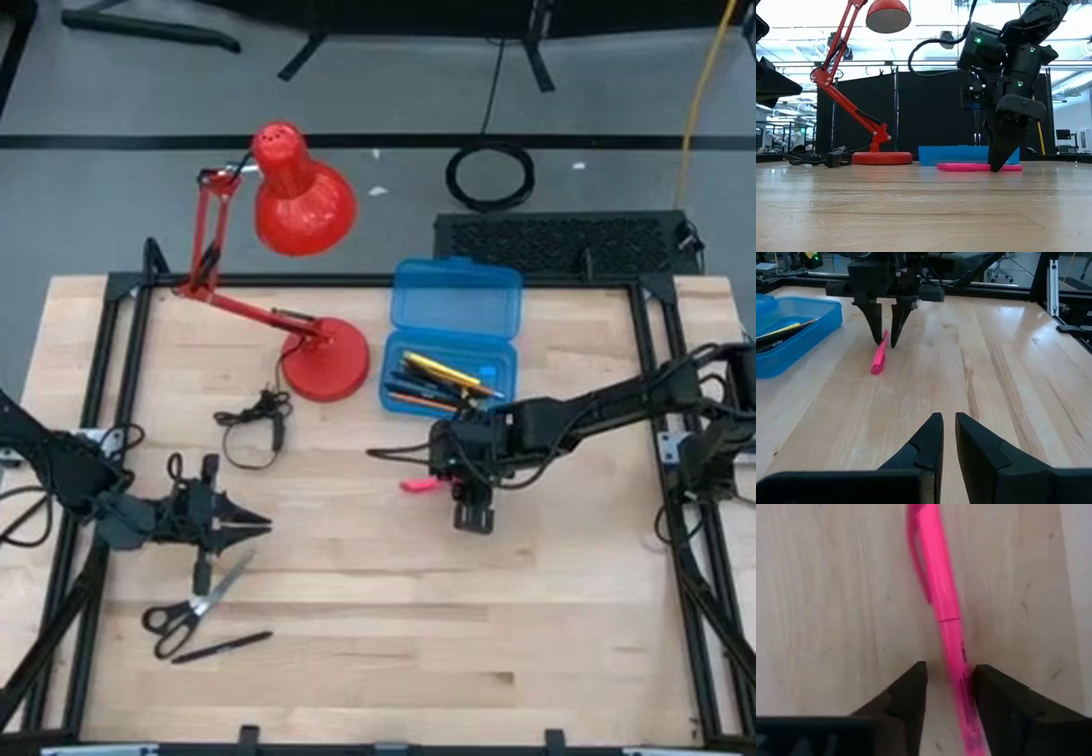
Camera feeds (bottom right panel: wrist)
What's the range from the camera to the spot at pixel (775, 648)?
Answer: Looks like 11.2cm.
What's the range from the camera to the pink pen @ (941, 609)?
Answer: Looks like 9.6cm.
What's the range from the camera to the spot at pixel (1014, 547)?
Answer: Looks like 10.1cm.
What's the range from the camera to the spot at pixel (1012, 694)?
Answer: Looks like 7.0cm.
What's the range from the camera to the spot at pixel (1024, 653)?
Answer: Looks like 10.3cm.
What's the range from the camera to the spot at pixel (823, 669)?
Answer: Looks like 11.1cm.
